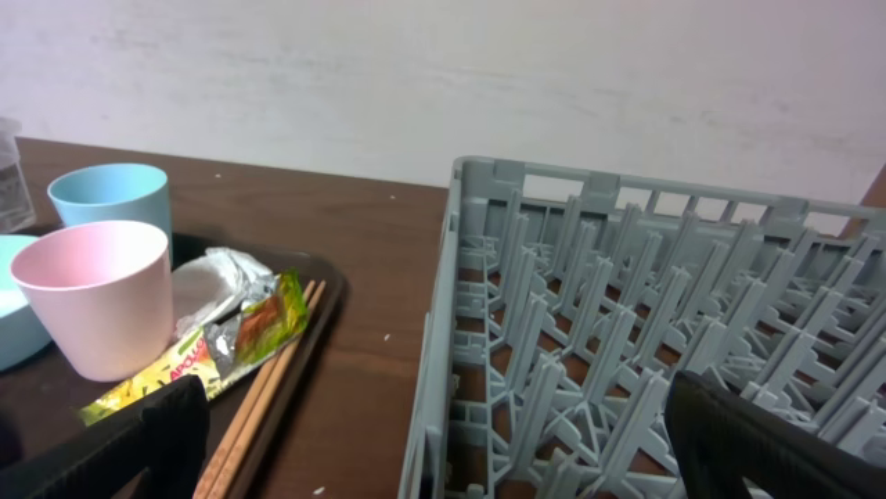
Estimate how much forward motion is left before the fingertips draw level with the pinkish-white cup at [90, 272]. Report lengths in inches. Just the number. 7.2
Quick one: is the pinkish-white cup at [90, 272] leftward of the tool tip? yes
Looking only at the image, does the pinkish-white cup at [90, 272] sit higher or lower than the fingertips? higher
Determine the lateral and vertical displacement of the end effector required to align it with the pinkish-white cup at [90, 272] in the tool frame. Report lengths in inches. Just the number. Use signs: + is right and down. [-9.0, 2.5]
